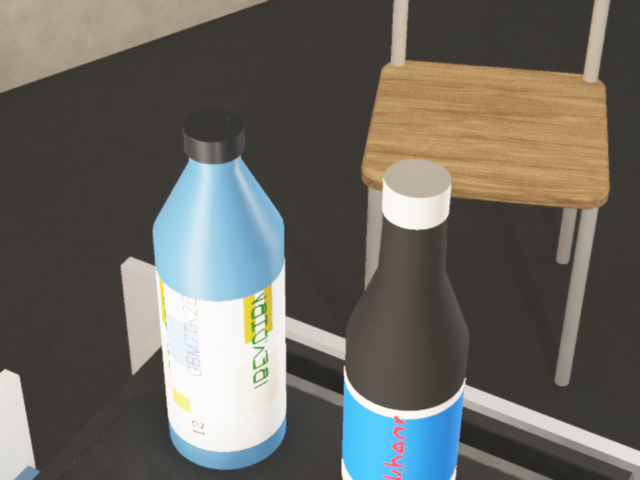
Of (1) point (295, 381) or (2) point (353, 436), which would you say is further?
(1) point (295, 381)

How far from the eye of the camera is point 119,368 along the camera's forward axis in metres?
2.68

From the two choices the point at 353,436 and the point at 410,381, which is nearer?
the point at 410,381

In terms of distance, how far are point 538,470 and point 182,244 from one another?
0.28 meters

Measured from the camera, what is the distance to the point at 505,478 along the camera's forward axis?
0.77 meters

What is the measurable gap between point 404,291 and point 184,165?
8.646ft

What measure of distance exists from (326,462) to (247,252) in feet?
0.52

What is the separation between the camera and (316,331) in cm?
158.4

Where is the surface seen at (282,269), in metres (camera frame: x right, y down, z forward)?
(-0.020, 0.016, 0.718)

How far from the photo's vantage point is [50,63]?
352.2 centimetres

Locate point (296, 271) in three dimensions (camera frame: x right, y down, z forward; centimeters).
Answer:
(-5.1, 6.8, 292.1)

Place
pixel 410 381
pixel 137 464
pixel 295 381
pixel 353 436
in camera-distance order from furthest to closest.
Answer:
pixel 295 381 > pixel 137 464 > pixel 353 436 > pixel 410 381

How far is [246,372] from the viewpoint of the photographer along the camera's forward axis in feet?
2.40

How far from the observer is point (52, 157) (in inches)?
127.91

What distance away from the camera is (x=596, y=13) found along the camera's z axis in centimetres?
257.3

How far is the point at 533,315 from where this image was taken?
2.81m

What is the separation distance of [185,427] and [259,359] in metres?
0.07

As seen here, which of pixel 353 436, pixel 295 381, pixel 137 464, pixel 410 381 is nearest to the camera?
pixel 410 381

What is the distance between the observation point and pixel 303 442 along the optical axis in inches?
31.18

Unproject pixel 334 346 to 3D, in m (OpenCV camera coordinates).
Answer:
(0.017, 0.123, 1.564)

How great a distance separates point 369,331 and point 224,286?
9.0 centimetres

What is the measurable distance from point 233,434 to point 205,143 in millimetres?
184
